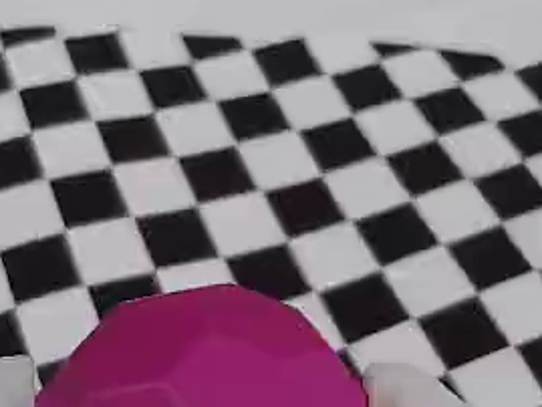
Prompt: Say the depth of the spot at pixel (x=528, y=160).
Response: ~33 cm

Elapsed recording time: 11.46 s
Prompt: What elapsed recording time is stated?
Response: 11.46 s

Prompt: Which has the lower depth value, the spot at pixel (x=329, y=129) or the spot at pixel (x=103, y=305)?
Response: the spot at pixel (x=103, y=305)

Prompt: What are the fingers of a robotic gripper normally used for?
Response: Grasping and holding objects

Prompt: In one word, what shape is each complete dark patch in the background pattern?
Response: Square

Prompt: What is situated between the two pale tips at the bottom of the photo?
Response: A magenta, faceted, rounded object

Prompt: What is the distance between the camera and the checkered cloth seen at (x=146, y=180)?
Response: ~32 cm

Prompt: I'm checking: the spot at pixel (x=268, y=182) further than 50 cm from the camera?
Response: no

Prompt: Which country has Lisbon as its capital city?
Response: Portugal

